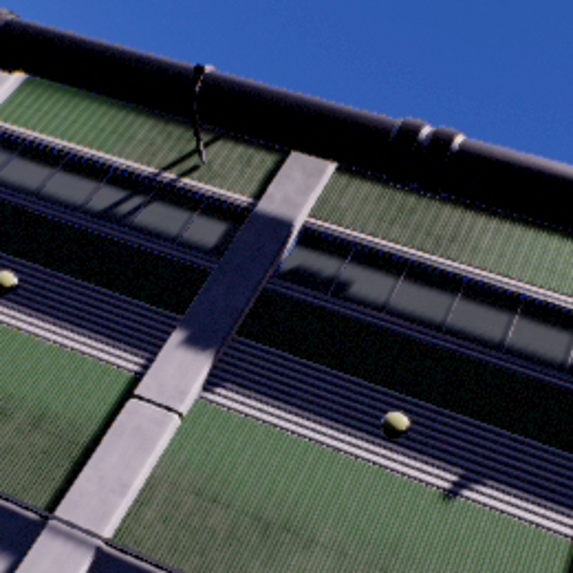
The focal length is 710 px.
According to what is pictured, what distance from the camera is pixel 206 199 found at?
15769mm

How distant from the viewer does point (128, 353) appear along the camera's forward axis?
13.1m

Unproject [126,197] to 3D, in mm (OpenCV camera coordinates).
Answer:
(-3372, -1730, 16010)

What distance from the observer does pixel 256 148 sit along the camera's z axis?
16.6 meters

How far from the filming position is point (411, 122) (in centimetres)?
1399

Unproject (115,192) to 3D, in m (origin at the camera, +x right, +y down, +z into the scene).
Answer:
(-3.62, -1.83, 16.12)

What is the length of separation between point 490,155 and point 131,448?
818cm

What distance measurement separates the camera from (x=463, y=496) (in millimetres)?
10856

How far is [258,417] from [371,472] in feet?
7.22

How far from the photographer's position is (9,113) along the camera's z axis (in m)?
17.8

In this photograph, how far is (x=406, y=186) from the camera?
14194 millimetres

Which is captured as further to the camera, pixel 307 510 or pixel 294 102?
pixel 294 102

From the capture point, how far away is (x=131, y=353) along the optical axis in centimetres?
1315

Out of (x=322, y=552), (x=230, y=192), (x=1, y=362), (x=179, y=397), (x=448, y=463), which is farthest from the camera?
(x=230, y=192)

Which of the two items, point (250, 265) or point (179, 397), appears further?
point (250, 265)

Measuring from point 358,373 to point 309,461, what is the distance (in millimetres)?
1955

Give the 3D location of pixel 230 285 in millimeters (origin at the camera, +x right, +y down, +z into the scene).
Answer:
(-1055, 70, 13794)

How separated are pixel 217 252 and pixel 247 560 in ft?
21.7

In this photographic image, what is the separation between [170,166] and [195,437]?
6.76 metres

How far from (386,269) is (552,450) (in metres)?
4.85

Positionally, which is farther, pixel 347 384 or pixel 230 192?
pixel 230 192

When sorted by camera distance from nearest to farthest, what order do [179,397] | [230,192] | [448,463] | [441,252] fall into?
1. [448,463]
2. [179,397]
3. [441,252]
4. [230,192]

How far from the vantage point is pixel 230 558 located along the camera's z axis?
10422 mm
